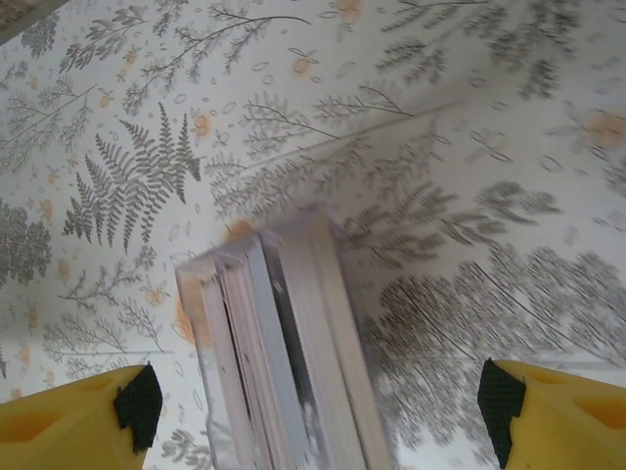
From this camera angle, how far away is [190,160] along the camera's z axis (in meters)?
0.257

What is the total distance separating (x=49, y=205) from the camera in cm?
33.0

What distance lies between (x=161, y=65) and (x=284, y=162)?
0.432 feet

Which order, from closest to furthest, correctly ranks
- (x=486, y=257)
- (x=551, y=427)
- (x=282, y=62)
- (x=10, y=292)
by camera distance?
(x=551, y=427), (x=486, y=257), (x=282, y=62), (x=10, y=292)

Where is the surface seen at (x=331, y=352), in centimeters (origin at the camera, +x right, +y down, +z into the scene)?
(0.5, 3.7, 12.2)

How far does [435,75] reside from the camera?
186 mm

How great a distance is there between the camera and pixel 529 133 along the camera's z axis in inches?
6.57

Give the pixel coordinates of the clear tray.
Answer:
(201, 334)

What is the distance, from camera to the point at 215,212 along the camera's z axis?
0.804 ft

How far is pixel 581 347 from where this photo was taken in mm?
156

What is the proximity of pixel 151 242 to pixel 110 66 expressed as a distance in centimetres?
14.9

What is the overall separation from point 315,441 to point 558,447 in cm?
9.0

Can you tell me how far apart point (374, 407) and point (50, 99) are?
1.238 feet

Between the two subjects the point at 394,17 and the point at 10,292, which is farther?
the point at 10,292

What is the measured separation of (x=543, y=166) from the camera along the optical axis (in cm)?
16.4

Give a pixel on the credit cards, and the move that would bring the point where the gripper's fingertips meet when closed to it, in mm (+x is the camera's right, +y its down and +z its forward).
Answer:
(293, 334), offset (-9, 1, 46)

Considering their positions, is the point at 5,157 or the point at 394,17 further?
the point at 5,157

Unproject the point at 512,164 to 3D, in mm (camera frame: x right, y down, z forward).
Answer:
(88, -31, 170)

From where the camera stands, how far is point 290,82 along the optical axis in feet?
0.733
